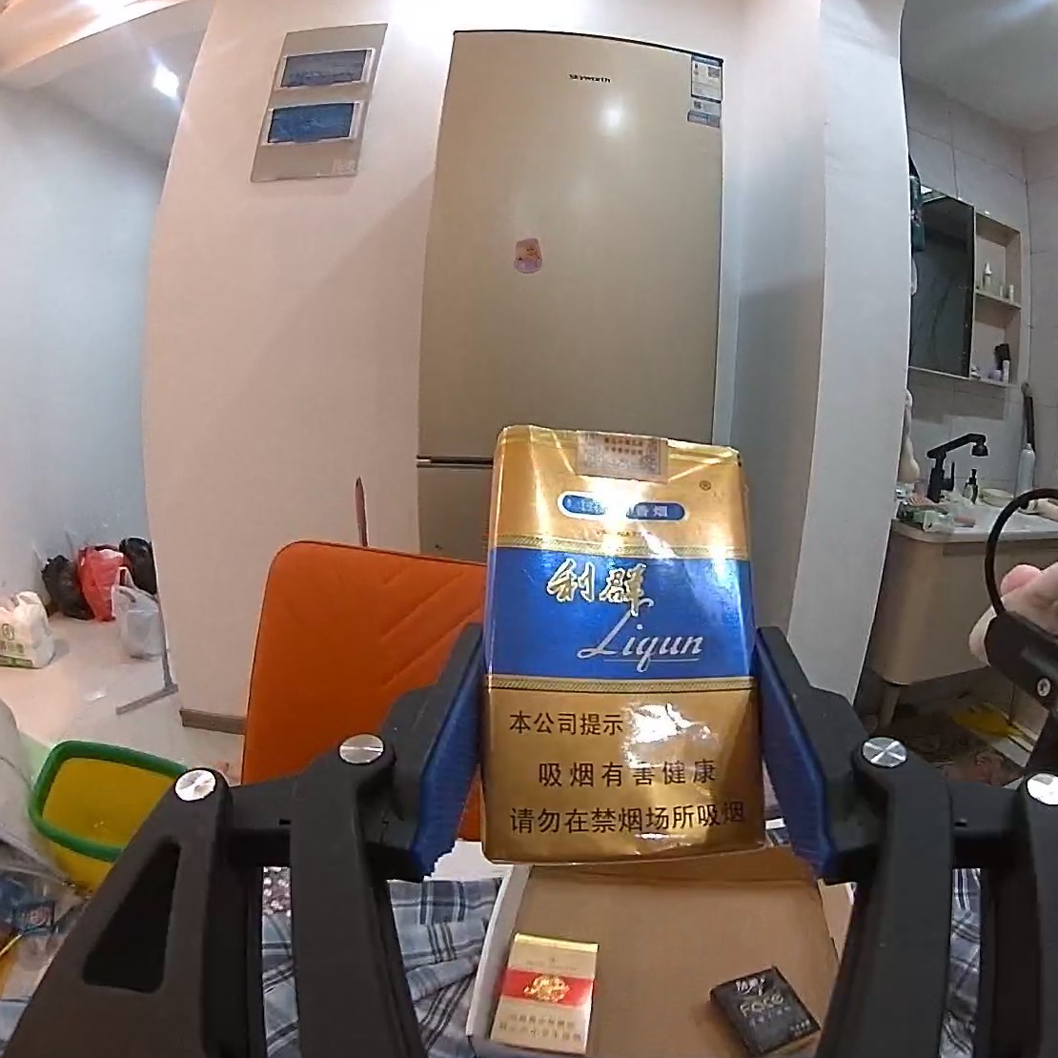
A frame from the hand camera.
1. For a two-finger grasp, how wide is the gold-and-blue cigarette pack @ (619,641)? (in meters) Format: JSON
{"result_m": 0.050}
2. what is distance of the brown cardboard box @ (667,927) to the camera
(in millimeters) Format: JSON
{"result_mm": 327}
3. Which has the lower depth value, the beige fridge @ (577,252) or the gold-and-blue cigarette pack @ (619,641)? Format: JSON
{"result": "gold-and-blue cigarette pack"}
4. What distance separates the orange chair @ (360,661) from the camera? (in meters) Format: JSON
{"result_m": 0.591}
